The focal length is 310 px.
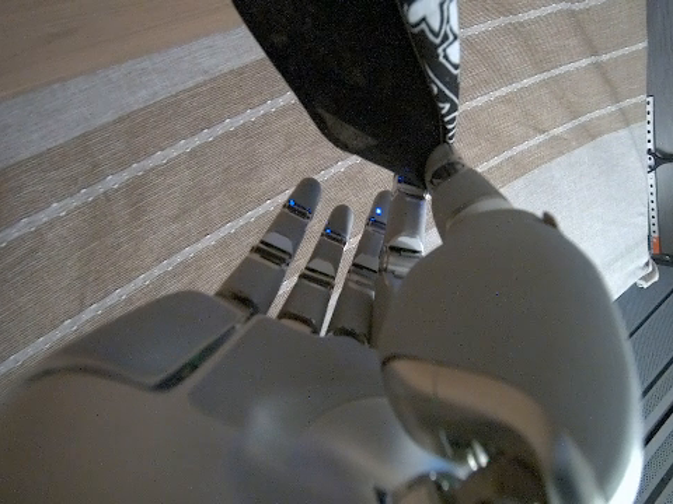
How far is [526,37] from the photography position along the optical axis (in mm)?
573

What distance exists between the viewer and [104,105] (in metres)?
0.41

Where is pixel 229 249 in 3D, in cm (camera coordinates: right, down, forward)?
(-14.6, -0.2, 47.0)

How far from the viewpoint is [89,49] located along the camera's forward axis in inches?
14.22

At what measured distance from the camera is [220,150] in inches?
17.77

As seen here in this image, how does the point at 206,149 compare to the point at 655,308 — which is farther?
the point at 655,308

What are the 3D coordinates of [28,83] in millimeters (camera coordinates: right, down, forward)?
(-306, -157, 376)

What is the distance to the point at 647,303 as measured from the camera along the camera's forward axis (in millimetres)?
1414

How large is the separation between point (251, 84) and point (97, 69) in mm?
160

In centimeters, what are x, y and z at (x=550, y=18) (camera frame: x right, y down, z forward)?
(43.3, -43.7, 58.5)

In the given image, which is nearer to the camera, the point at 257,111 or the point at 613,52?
the point at 257,111

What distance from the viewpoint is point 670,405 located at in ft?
3.35

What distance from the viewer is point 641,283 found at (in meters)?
0.79

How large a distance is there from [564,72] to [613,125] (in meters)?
0.21

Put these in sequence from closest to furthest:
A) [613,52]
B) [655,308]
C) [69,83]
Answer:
[69,83] < [613,52] < [655,308]

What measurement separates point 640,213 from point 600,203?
0.18 metres

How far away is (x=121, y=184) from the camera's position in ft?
1.40

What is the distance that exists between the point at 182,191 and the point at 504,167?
563 mm

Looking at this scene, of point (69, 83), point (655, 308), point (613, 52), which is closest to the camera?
point (69, 83)

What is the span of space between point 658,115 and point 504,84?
161.5 centimetres

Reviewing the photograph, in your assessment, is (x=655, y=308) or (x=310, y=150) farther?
(x=655, y=308)

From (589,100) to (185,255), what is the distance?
33.92 inches

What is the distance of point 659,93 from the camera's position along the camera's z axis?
1360 millimetres
